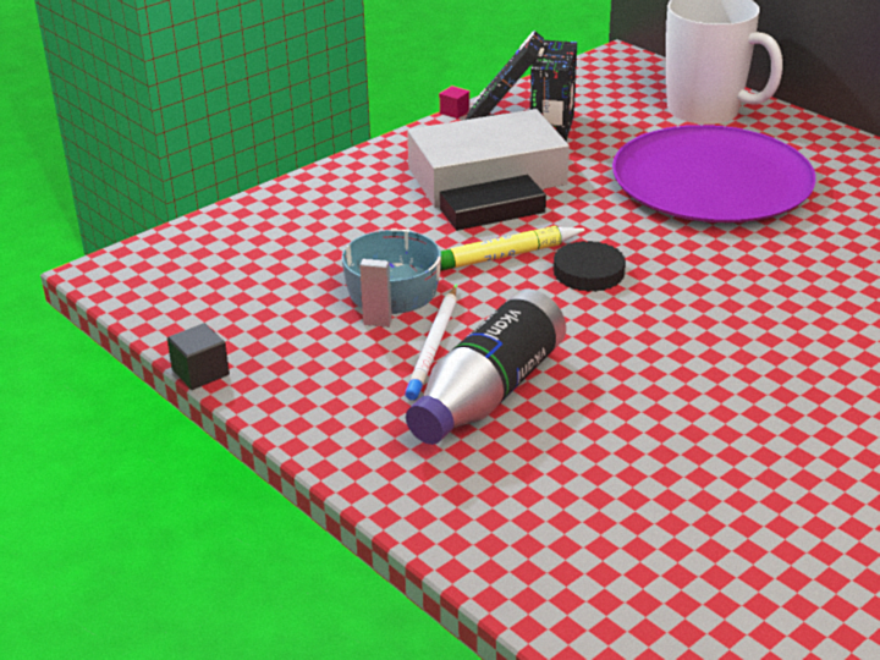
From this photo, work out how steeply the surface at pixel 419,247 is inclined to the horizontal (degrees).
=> 86 deg
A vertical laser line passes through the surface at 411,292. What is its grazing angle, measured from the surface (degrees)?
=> 5 deg
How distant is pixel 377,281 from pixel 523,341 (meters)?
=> 0.132 m
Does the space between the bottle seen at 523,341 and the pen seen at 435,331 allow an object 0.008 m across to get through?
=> yes
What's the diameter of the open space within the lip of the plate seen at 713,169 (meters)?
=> 0.173 m
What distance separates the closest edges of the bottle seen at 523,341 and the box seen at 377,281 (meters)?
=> 0.082 m
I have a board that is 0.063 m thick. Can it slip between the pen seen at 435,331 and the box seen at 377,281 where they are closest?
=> no
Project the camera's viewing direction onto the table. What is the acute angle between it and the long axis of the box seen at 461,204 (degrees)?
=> 70 deg
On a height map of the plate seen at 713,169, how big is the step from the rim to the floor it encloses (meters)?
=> 0.010 m
